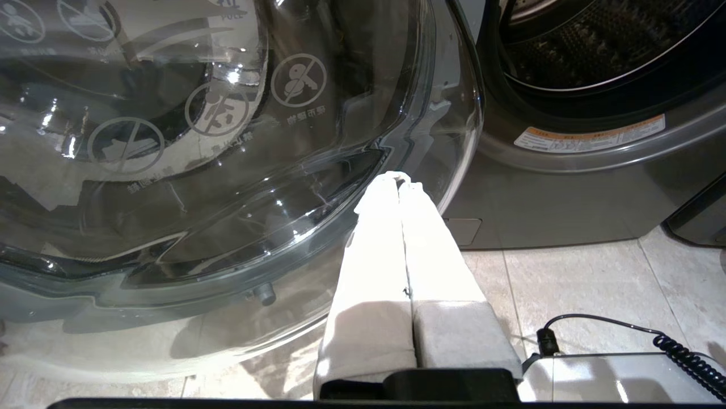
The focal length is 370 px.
Would you say pixel (720,128) lies more than 40 cm from where the camera is?
Options: Yes | No
=> Yes
How far is pixel (515,301) away from pixel (491,233)?
Options: 16.3 cm | 27.8 cm
=> 16.3 cm
What distance is pixel (491,233) from the camera at?
Options: 82.7 cm | 167.7 cm
=> 82.7 cm
Depth estimate for pixel (669,368), please.
Options: 30.5 cm | 49.5 cm
=> 49.5 cm
Depth comparison between pixel (635,362) and pixel (583,289): which is farther?
Options: pixel (583,289) | pixel (635,362)
=> pixel (583,289)
distance from camera to pixel (532,291)?
Options: 83.8 cm | 50.5 cm
=> 83.8 cm
Pixel (515,301) — depth?
Options: 82.5 cm | 43.4 cm
=> 82.5 cm
